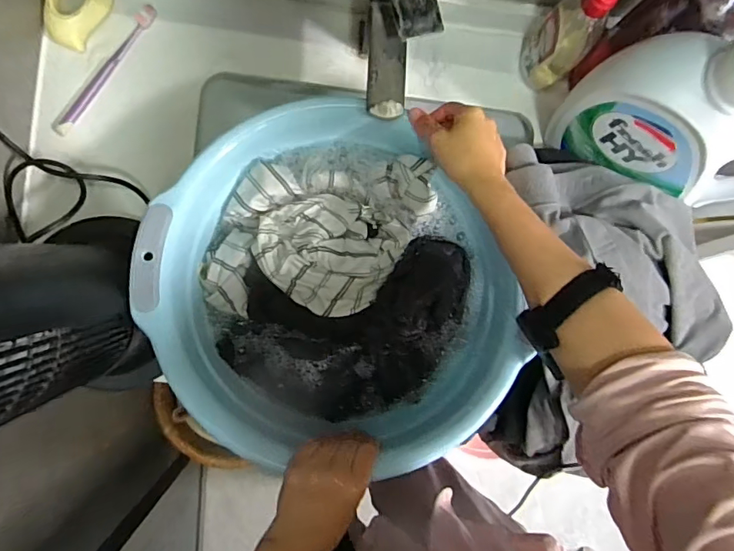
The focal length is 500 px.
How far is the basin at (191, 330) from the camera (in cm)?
53.2
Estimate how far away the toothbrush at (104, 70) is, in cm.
61.2
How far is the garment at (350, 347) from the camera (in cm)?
55.7
